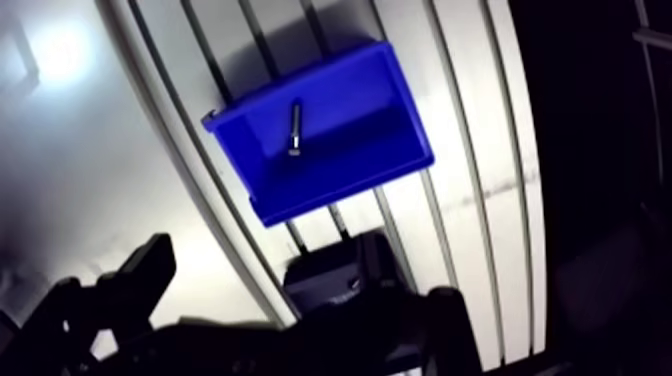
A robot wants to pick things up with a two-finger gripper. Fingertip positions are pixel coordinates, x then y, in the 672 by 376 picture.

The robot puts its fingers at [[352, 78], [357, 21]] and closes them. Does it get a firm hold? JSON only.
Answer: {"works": true}

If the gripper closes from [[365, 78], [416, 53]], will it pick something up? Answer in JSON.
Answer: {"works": true}

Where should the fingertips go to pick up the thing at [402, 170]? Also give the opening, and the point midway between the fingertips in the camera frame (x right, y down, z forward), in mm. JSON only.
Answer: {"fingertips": [[263, 79], [274, 102]], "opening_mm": 21, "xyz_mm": [-49, -84, 290]}

